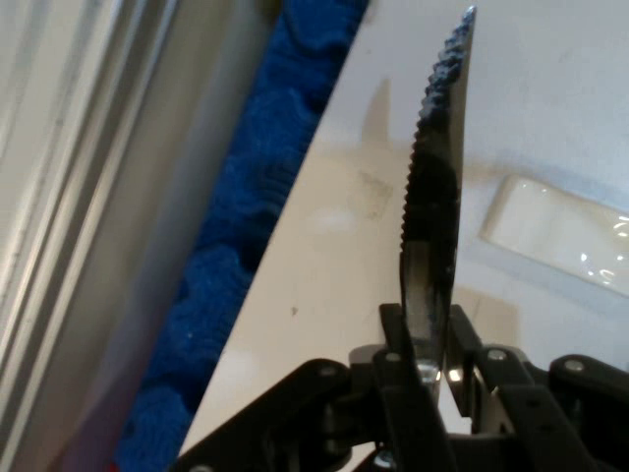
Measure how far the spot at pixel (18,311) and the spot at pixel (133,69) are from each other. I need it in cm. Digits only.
16.4

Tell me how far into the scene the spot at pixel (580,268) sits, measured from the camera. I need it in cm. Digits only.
26.1

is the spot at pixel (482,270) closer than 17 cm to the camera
Nope.

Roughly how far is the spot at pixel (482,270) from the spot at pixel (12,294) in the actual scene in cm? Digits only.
27.6

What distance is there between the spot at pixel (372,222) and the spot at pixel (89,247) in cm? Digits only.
19.8

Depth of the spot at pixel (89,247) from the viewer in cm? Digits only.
38.6

